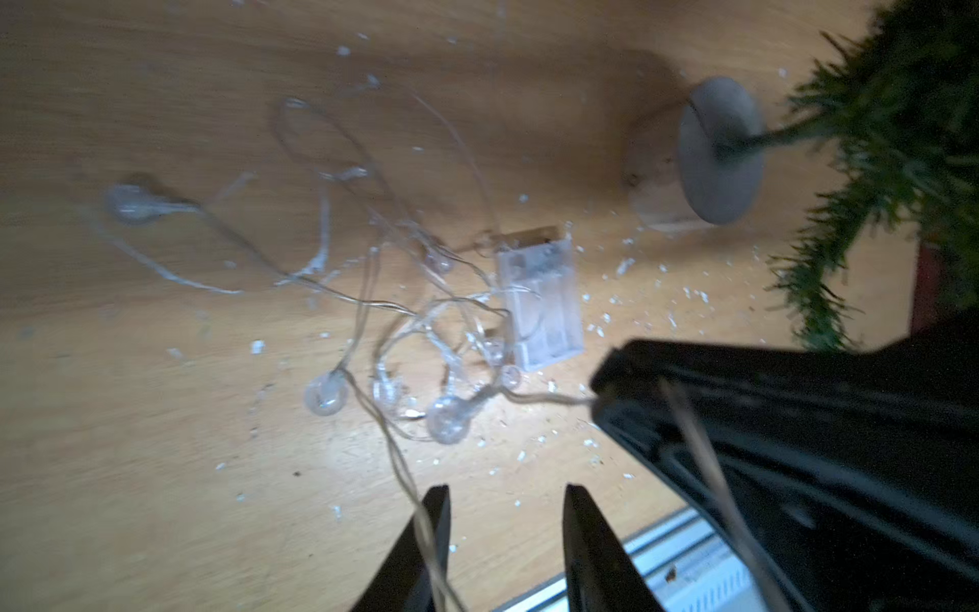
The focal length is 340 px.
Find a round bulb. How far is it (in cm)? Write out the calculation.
Location: (324, 398)
Opposite edges: (318, 376), (335, 413)
Apparent size = √((335 − 318)² + (413 − 376)²) = 41 px
Actual size ≈ 2.3 cm
Depth = focal length × actual size / apparent size = 340 × 2.3 / 41 = 19.1 cm
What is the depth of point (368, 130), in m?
0.192
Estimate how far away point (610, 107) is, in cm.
25.9
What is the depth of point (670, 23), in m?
0.274
